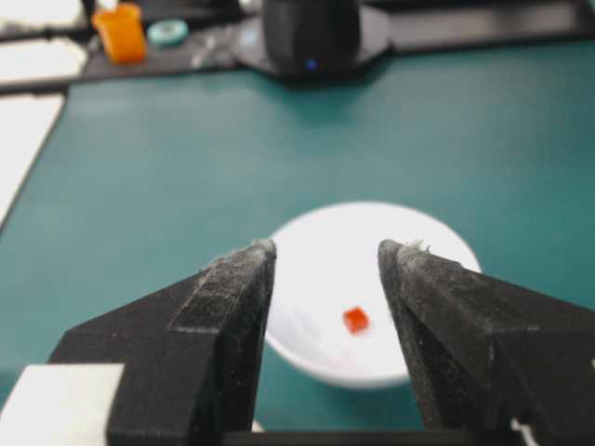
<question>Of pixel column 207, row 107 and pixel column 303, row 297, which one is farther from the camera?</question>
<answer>pixel column 207, row 107</answer>
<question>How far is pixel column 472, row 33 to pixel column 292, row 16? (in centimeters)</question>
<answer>23.8</answer>
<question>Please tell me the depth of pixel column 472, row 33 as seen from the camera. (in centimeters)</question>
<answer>77.1</answer>
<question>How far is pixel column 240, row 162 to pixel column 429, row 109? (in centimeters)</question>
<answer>21.6</answer>
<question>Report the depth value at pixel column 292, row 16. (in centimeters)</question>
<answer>71.2</answer>
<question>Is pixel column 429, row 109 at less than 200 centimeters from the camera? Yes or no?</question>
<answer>Yes</answer>
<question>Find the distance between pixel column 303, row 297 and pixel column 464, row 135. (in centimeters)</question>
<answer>28.3</answer>
